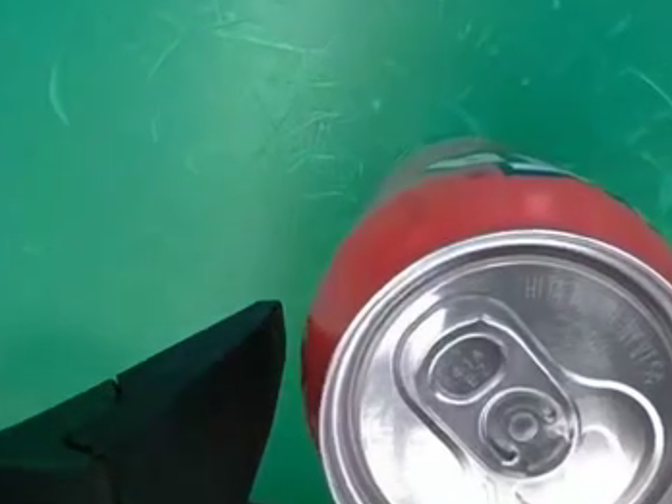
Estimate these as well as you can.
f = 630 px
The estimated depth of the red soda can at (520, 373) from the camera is 91 millimetres.
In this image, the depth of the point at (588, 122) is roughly 197 millimetres.
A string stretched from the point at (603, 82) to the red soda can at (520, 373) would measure 140 millimetres.
